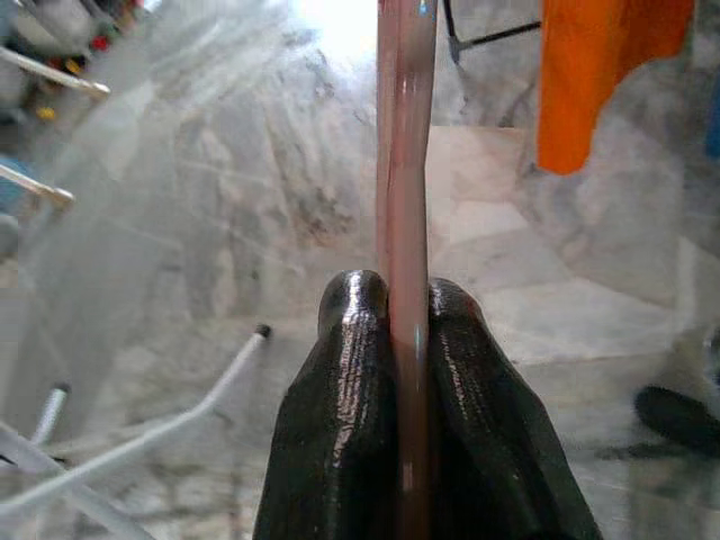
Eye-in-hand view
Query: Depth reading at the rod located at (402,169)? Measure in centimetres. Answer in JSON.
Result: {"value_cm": 7.7}
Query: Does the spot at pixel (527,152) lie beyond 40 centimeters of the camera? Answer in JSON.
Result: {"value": true}
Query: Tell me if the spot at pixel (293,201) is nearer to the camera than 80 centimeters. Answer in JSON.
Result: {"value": false}
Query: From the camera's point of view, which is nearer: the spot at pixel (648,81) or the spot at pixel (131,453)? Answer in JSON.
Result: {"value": "spot at pixel (131,453)"}
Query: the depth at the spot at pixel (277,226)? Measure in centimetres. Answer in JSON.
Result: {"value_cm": 114.0}
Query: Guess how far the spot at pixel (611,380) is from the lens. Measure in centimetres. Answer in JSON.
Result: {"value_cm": 78.0}
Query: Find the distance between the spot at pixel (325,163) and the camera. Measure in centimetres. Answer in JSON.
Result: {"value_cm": 119.0}
